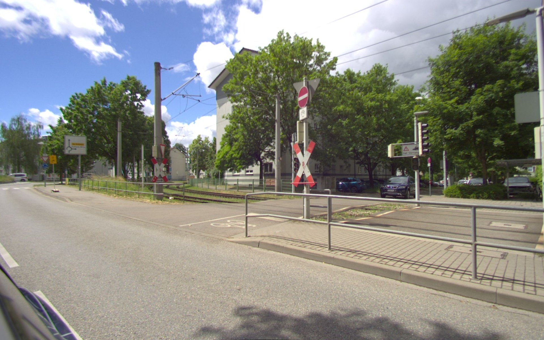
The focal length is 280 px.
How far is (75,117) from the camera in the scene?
33.8 metres

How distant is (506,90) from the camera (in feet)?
53.1

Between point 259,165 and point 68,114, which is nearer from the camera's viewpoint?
point 259,165

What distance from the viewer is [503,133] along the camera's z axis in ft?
53.6

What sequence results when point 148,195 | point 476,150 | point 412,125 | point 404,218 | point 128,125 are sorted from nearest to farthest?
point 404,218 → point 148,195 → point 476,150 → point 412,125 → point 128,125

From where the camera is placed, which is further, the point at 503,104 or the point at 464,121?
the point at 503,104

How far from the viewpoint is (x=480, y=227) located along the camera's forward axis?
719 centimetres

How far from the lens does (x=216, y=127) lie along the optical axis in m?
41.7

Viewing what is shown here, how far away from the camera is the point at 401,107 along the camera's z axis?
31457mm

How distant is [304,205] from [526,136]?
14.2 meters

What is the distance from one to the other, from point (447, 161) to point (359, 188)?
1093cm

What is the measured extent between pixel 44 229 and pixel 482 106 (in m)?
21.1

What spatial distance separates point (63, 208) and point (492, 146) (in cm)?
2305

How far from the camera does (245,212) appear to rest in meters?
10.2

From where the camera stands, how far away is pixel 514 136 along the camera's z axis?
1677 centimetres

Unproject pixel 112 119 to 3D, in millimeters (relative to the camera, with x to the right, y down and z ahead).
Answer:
(-19307, -5975, 35040)

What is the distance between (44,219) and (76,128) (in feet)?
112

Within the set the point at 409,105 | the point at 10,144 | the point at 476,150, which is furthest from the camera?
the point at 10,144

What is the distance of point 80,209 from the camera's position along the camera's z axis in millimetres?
12308

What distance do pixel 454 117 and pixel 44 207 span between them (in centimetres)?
2309

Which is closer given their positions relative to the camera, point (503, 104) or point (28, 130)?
point (503, 104)

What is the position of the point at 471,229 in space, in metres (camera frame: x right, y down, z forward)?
(5.15, 1.47, 7.16)

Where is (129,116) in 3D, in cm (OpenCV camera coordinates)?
(-1870, -690, 3835)
